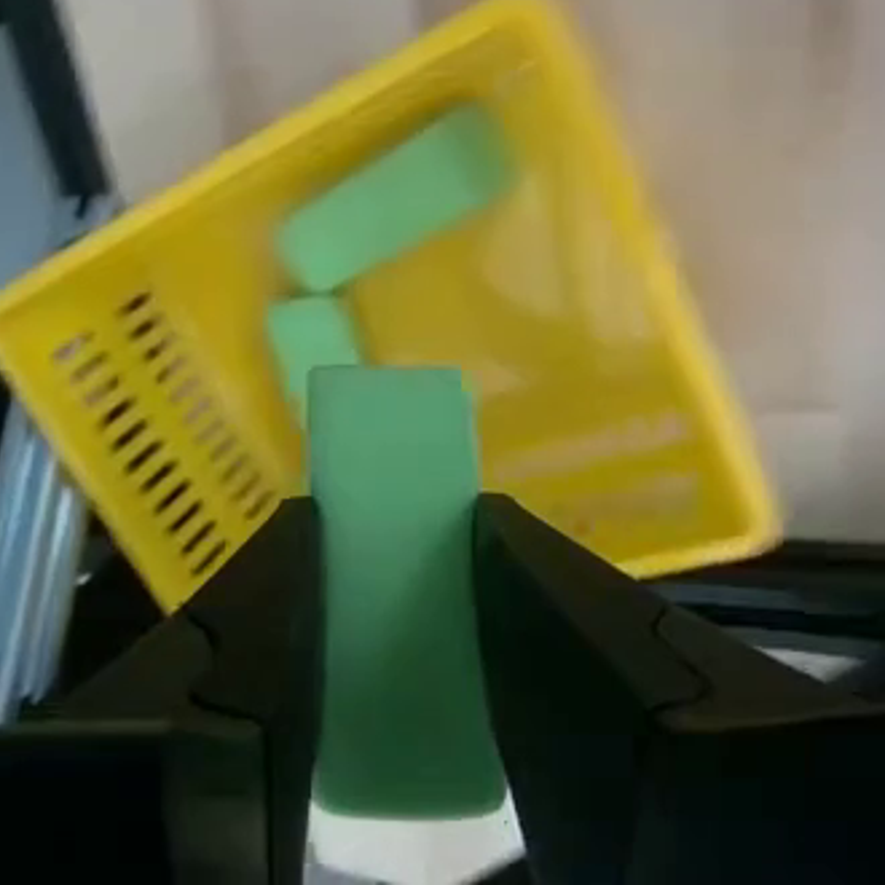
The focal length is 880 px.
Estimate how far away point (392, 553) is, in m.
0.10
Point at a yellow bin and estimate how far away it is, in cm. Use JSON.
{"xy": [532, 299], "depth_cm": 21.5}
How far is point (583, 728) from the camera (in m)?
0.07
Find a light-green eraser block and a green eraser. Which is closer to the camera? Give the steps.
Light-green eraser block: at (312, 333), depth: about 23.2 cm
Green eraser: at (435, 178), depth: about 20.0 cm
Compare the depths: 20.0 < 23.2
Answer: green eraser
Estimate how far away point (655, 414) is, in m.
0.21
